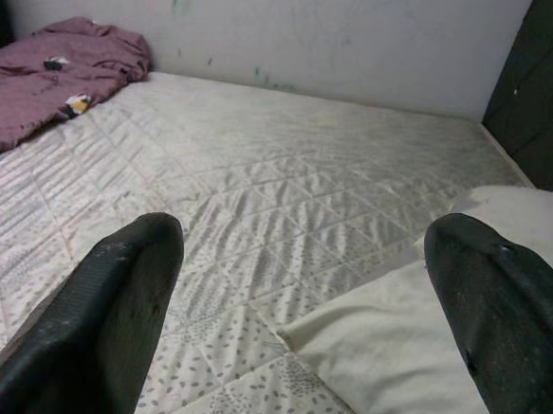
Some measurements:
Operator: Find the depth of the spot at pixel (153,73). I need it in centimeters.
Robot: 145.4 cm.
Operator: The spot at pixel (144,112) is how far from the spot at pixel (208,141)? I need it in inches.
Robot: 10.4 in.
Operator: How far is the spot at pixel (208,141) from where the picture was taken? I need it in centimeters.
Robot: 101.1 cm.
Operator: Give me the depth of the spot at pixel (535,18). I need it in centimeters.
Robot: 112.5 cm.
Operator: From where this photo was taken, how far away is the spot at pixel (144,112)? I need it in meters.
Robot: 1.135 m.
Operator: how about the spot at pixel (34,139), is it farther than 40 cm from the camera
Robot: Yep.
